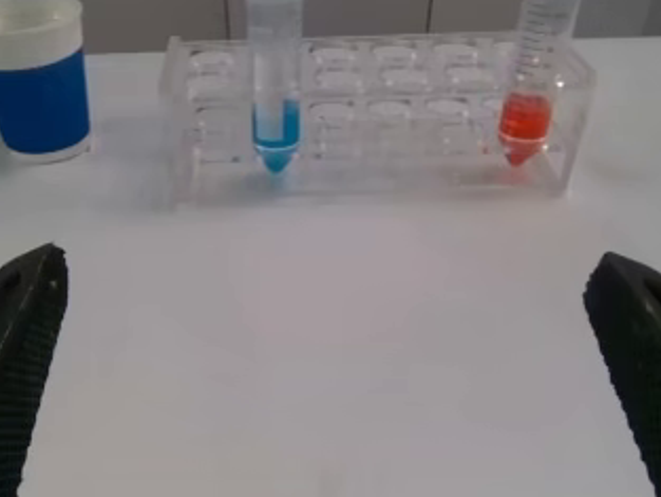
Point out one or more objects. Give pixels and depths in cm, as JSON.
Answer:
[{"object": "red-pigment tube", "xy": [541, 77], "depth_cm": 40.1}]

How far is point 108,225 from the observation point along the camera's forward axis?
39.4 centimetres

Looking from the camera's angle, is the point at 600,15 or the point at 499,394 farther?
the point at 600,15

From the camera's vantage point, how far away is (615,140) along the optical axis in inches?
19.10

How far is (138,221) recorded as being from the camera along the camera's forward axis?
39.9 cm

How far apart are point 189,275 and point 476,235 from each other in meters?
0.162

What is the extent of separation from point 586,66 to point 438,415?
8.72 inches

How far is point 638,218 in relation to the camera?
414 mm

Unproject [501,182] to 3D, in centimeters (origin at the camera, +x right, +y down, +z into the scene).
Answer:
(10.3, -3.9, 43.4)

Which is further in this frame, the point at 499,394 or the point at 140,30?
the point at 140,30

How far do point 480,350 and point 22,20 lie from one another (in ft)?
1.159

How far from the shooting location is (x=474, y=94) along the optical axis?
0.411m

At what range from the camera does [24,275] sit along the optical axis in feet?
0.328

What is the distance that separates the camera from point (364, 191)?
0.426 metres

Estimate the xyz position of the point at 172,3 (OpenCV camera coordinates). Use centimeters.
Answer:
(-30.2, -46.2, 130.0)

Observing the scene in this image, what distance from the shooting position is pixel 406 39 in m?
0.435

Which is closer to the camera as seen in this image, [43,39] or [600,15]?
[43,39]

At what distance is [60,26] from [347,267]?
0.731 ft
